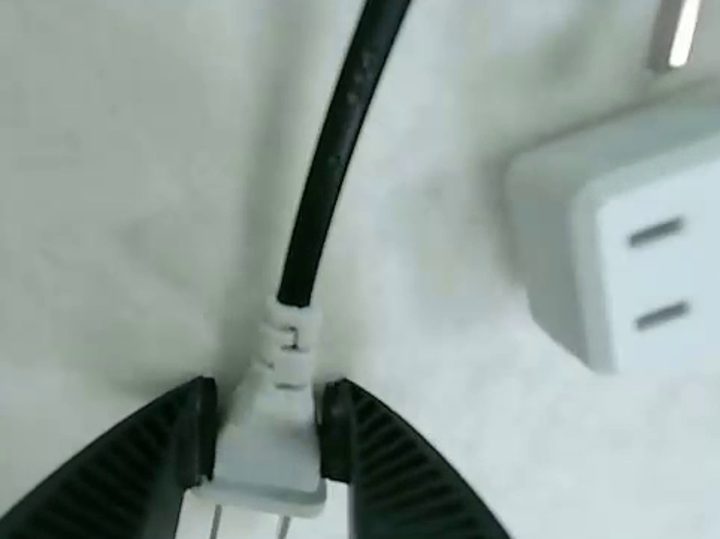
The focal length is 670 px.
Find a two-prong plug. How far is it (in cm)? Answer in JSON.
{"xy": [275, 454], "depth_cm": 12.0}
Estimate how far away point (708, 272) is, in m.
0.086
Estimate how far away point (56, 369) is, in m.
0.119
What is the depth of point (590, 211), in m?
0.083
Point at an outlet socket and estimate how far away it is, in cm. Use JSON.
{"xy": [628, 253], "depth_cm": 8.4}
